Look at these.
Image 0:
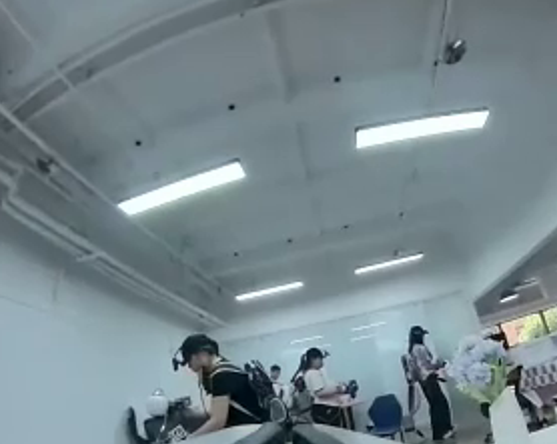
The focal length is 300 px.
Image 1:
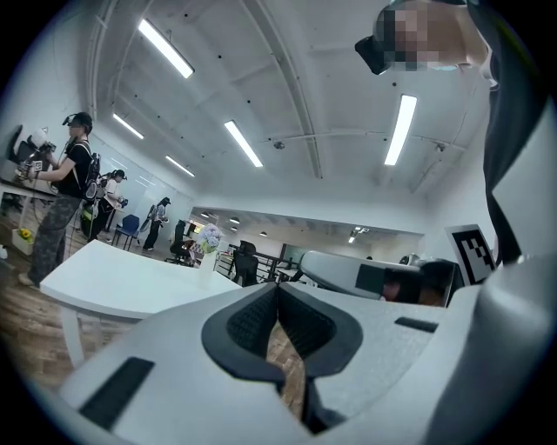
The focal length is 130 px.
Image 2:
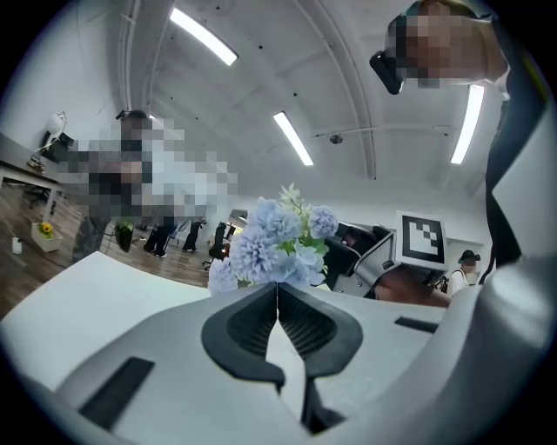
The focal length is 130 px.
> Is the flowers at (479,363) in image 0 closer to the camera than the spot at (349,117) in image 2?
yes
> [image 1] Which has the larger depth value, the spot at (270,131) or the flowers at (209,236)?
the spot at (270,131)
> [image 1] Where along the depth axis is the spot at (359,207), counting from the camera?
9.9 feet
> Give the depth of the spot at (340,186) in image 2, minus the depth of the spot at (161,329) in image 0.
-4.5 feet
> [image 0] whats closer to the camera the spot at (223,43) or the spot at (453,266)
the spot at (223,43)
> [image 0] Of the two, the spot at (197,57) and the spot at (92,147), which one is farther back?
the spot at (92,147)
